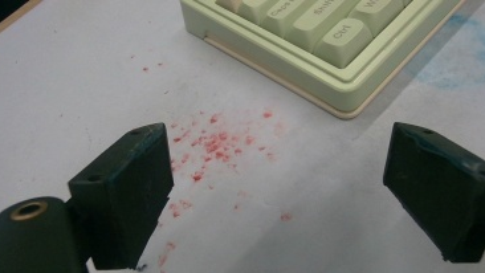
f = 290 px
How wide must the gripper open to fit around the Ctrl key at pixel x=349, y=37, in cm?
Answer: 1.6
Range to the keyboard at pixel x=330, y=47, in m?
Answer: 0.128
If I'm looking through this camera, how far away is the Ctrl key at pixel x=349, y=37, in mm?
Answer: 127
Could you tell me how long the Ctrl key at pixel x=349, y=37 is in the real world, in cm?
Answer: 2.3
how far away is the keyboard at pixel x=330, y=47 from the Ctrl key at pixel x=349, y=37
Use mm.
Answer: 9
